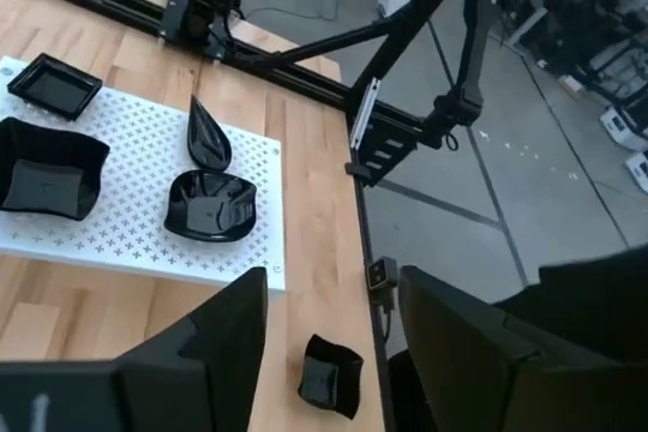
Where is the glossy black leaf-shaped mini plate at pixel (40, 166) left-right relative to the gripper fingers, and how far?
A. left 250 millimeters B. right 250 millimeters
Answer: A
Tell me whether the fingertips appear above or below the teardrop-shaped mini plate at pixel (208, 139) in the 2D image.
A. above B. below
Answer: B
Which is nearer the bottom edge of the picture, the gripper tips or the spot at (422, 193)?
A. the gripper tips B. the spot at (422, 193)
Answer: A
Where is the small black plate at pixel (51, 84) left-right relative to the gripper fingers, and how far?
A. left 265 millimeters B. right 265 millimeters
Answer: A
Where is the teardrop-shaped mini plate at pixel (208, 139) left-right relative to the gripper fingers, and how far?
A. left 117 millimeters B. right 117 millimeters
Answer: A
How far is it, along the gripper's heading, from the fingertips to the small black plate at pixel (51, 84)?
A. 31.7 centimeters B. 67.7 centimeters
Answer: A
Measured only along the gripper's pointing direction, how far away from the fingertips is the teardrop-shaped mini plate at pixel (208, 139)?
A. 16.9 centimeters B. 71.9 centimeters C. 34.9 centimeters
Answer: C
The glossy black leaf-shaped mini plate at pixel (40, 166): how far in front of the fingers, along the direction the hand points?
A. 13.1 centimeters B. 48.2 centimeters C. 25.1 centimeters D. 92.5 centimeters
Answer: C
